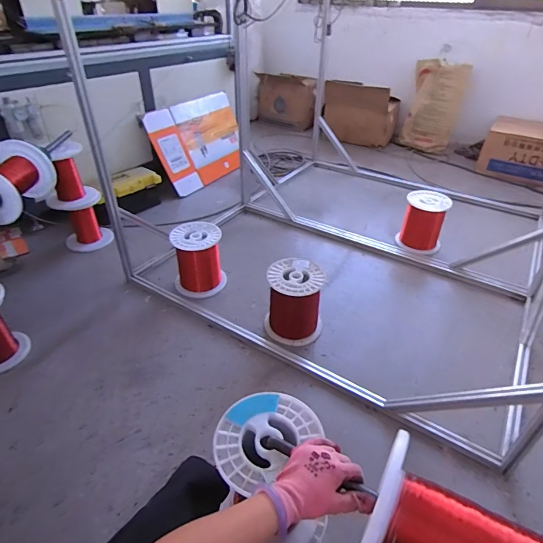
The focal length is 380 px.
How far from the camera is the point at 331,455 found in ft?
1.725

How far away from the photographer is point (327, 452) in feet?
1.746

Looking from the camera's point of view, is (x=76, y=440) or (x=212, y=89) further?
(x=212, y=89)

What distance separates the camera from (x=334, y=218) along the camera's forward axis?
6.590ft

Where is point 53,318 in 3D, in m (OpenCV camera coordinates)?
(-0.857, 0.186, 1.491)

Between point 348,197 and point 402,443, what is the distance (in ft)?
7.230

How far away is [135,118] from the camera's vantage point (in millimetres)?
2068

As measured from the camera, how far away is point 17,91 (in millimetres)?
1512

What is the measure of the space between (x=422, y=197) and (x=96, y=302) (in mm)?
1459

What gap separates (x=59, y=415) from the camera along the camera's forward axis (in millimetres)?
1093

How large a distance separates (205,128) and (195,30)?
56.7 centimetres

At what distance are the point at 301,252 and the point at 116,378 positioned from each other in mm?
1012

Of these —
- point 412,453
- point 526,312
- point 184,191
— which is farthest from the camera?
point 184,191

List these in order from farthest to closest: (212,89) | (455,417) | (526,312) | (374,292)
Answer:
(212,89)
(374,292)
(526,312)
(455,417)

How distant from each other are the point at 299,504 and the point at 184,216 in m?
1.855

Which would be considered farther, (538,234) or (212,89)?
(212,89)

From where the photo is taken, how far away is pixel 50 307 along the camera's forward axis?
1.562 m

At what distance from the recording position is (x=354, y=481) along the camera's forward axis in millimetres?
516

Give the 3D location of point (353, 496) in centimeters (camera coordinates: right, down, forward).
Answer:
(10.7, 29.5, 49.5)

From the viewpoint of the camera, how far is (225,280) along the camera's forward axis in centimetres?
157.6

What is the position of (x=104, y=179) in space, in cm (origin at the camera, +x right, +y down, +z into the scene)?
(-60.0, -33.0, 135.8)

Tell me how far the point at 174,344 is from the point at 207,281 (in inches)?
11.97

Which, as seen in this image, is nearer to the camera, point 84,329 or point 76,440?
point 76,440
